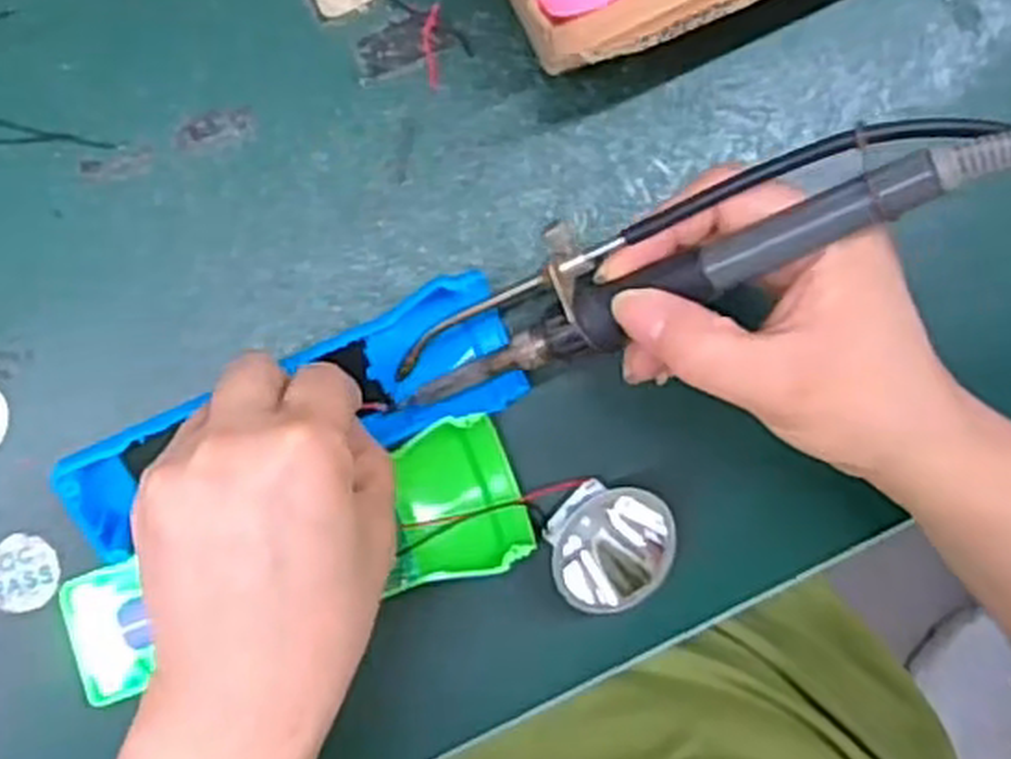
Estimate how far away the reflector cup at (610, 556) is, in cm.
35.1
